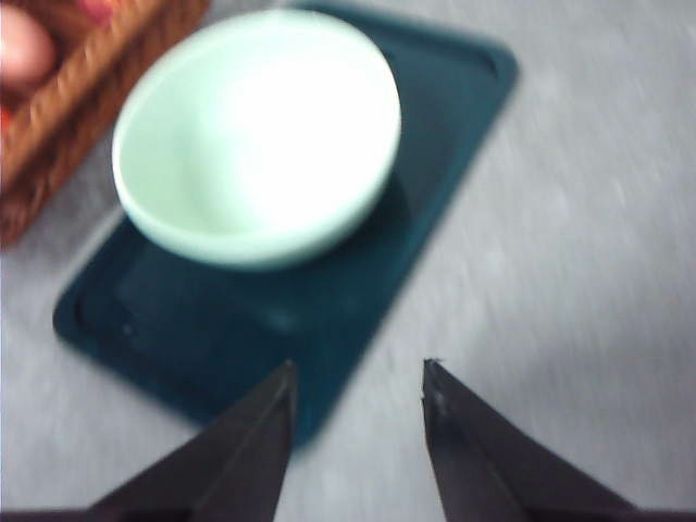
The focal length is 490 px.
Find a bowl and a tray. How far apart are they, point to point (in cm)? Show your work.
Bowl: pixel (257, 136), depth ≈ 27.5 cm
Tray: pixel (194, 332), depth ≈ 25.1 cm
Gap in the image plane ≈ 10.9 cm
Depth gap = 27.5 - 25.1 = 2.4 cm
Straight-line distance = sqrt(gap in the image plane^2 + depth gap^2) = sqrt(10.9^2 + 2.4^2) = 11.2 cm
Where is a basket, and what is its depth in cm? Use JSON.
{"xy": [59, 124], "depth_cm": 27.8}
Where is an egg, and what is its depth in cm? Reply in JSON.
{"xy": [27, 49], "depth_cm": 31.5}
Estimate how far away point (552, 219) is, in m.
0.249
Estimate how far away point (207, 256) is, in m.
0.212
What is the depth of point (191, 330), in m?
0.251
